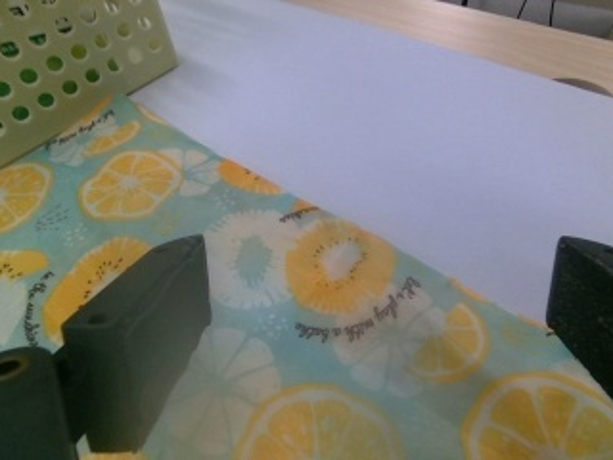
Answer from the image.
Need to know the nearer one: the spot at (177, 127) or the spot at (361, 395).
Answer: the spot at (361, 395)
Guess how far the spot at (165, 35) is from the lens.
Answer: 10.9 inches
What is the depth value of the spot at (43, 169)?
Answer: 8.8 inches
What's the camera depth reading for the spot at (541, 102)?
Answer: 8.5 inches
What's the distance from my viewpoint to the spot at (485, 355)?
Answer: 5.3 inches
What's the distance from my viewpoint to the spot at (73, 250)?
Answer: 7.3 inches
